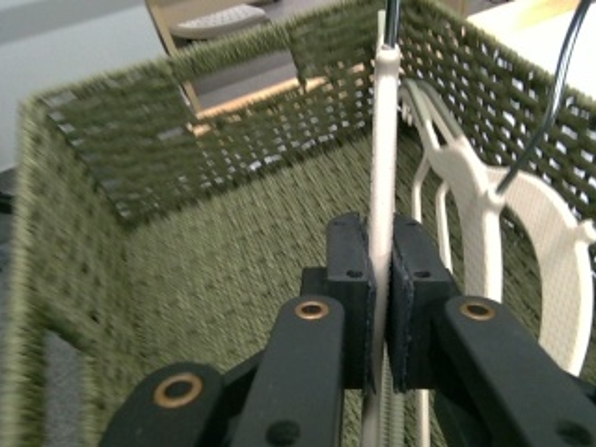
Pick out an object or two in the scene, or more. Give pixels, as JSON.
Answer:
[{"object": "cream hanger", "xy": [382, 140]}]

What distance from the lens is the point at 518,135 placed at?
22.2 cm

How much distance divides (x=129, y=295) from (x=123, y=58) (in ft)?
3.912

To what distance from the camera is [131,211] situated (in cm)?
32.2

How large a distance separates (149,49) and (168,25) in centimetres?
9.6

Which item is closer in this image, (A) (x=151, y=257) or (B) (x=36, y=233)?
(B) (x=36, y=233)

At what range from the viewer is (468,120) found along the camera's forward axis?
262 millimetres

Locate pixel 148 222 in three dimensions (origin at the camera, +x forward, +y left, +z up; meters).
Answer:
(0.328, 0.117, 0.001)

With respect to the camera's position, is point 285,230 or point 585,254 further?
point 285,230

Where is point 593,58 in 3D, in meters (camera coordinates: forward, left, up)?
(0.385, -0.300, 0.168)

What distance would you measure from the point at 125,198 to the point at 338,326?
28.4 cm

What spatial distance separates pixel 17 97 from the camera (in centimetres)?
121.8

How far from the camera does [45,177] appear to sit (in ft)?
0.712

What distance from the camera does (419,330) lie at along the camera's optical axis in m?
0.077

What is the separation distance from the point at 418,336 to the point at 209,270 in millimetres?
230

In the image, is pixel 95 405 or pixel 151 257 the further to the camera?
pixel 151 257

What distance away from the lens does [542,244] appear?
14.9 centimetres

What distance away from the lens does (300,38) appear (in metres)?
0.281
